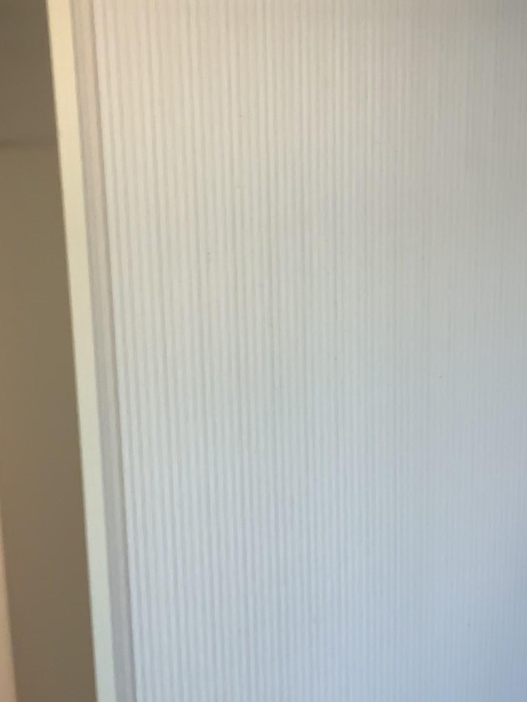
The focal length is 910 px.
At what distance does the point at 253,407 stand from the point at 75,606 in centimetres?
38

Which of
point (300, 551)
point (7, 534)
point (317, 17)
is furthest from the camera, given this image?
point (7, 534)

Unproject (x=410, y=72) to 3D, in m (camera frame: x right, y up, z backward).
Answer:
(0.23, 0.43, -1.38)

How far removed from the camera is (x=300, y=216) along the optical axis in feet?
4.38

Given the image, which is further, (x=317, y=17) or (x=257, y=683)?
(x=257, y=683)

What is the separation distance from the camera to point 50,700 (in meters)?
1.49

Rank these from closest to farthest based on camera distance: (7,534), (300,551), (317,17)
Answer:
1. (317,17)
2. (300,551)
3. (7,534)

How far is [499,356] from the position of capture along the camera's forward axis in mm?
1638

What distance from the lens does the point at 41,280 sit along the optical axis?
1241 millimetres

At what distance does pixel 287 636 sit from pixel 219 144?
0.80m

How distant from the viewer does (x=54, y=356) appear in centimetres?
125

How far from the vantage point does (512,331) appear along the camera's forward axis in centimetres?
164

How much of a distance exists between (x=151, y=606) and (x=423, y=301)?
2.11 feet

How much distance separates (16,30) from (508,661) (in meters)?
1.47

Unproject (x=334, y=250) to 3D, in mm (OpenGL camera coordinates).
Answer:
(108, 154, -1383)

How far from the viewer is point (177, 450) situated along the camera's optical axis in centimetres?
131

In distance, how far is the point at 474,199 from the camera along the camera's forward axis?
152 centimetres

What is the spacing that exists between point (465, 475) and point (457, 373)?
198 mm

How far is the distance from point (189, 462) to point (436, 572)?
0.59 m

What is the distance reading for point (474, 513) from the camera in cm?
169

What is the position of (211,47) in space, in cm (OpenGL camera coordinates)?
(-7, 41, -119)

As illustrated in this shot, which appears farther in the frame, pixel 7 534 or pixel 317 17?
pixel 7 534
